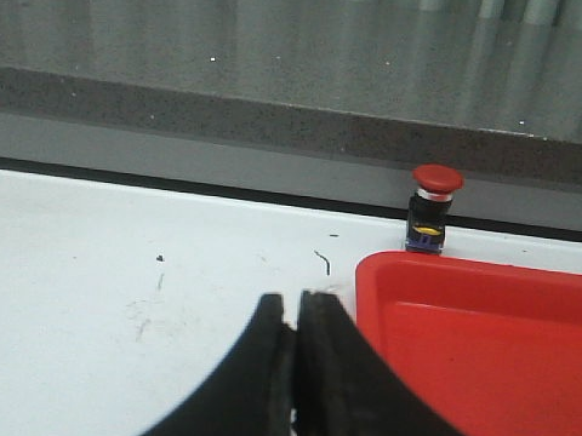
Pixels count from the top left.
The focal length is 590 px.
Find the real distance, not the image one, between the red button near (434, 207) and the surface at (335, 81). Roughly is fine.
0.19 metres
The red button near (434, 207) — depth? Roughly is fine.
0.46 metres
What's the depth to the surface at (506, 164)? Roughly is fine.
0.52 metres
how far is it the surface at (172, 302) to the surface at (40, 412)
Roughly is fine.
0.11 metres
